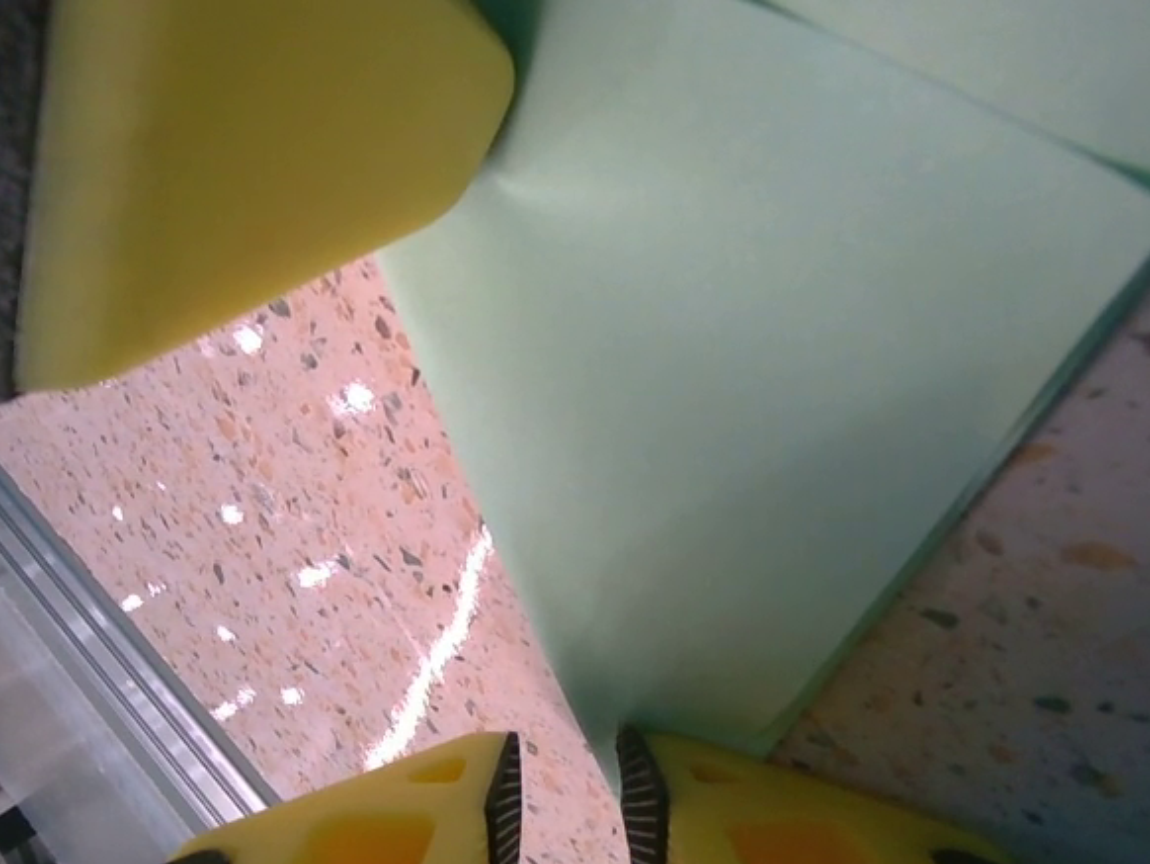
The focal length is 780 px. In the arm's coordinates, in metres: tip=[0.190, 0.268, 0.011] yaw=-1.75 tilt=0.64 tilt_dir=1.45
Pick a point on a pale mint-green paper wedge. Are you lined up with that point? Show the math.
Pale mint-green paper wedge: at (755, 291)
Where the gripper would land if it went straight down: (599, 743)
Error right in the image ~ 0.015 m
Error up in the image ~ 0.060 m
Image right, in the arm's axes = (cos(yaw), sin(yaw)) = (cos(-1.75), sin(-1.75)) = (-0.178, -0.984)
Image up, in the arm's axes = (-sin(yaw), cos(yaw)) = (0.984, -0.178)
Move = error right * image right + error up * image up = 0.015 * (-0.178, -0.984) + 0.060 * (0.984, -0.178) = (0.056, -0.025) m
Goal = tip + move = (0.190, 0.268) + (0.056, -0.025) = (0.246, 0.243) m
Distance to move = sqrt(0.056**2 + (-0.025)**2) = 0.061 m
Lined up (within 0.02 m)? 0.061 >= 0.02, so no
